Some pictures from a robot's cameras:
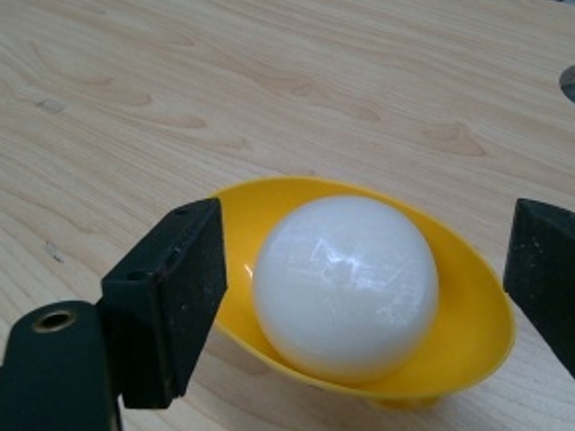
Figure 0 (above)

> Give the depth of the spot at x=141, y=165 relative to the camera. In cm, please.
Depth: 27.5cm.
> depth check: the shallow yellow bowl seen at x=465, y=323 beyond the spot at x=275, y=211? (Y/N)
N
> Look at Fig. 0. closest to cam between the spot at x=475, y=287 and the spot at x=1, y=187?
It looks like the spot at x=475, y=287 is nearer.
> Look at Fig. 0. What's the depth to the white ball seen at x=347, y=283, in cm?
Looks like 14.1cm.
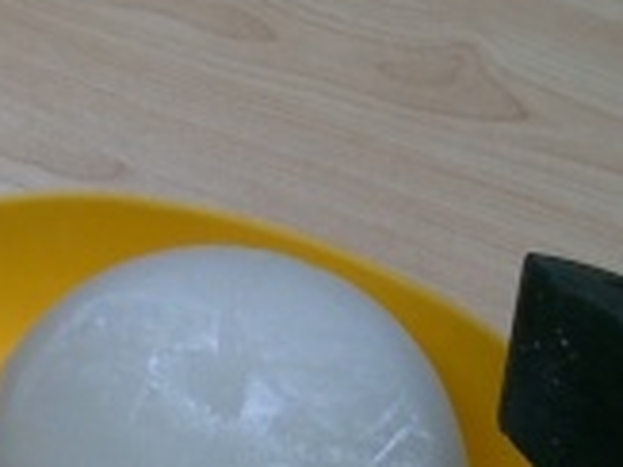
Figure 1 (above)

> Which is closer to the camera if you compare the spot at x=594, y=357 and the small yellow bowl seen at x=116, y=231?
Looks like the spot at x=594, y=357.
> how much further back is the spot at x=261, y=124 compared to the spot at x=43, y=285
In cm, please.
8.4cm.
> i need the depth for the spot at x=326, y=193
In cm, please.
I'd estimate 20.2cm.
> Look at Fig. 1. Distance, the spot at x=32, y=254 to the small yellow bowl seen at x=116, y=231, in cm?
Around 1.4cm.
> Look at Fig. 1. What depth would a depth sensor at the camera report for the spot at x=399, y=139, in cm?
The depth is 21.3cm.
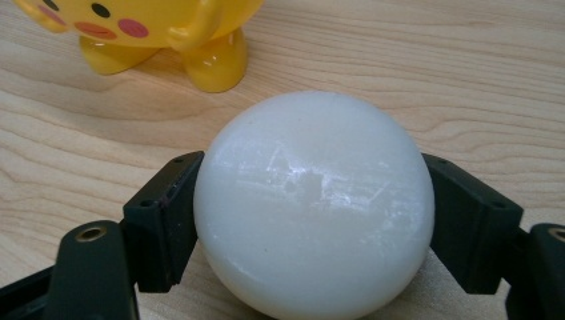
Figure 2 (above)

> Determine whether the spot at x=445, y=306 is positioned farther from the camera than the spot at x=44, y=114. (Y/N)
N
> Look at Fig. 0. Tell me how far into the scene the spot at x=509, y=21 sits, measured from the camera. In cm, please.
It's roughly 31.0cm from the lens.
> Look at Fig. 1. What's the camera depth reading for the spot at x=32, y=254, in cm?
I'd say 13.0cm.
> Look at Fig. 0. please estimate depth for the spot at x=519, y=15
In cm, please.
Maybe 31.3cm.
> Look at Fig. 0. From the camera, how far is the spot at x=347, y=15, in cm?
Around 33.8cm.
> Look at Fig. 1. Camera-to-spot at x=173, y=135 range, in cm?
20.8cm from the camera.
